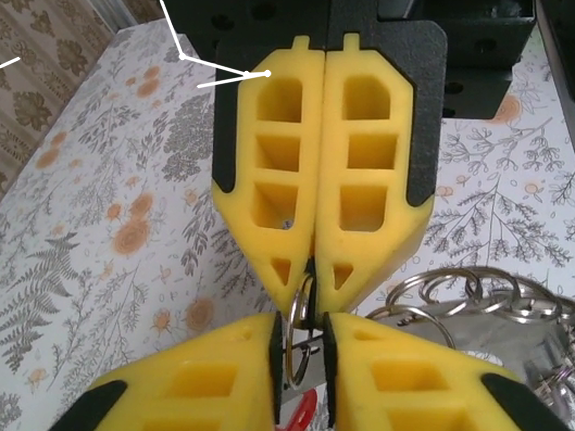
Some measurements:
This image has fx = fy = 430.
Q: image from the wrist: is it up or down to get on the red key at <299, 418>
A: Down
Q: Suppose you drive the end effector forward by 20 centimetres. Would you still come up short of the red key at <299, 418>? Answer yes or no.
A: No
